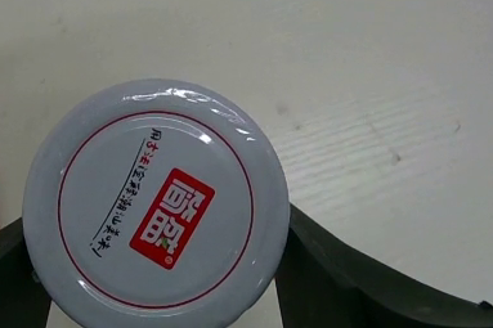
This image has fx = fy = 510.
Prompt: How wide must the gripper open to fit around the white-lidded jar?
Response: ~59 millimeters.

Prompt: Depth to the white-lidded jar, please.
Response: ~110 millimeters.

